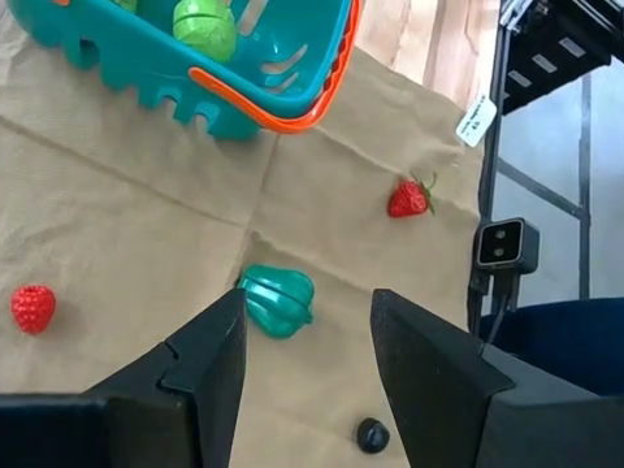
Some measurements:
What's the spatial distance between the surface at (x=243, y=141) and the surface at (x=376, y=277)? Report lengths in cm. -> 15.9 cm or so.
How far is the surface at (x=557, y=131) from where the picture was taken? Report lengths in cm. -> 224.1 cm, roughly.
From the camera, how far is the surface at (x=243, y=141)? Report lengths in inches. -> Roughly 13.2 in from the viewpoint.
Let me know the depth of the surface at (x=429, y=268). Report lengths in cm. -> I'd estimate 39.8 cm.
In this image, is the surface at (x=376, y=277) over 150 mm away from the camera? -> Yes
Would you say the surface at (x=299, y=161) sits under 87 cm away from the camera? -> Yes
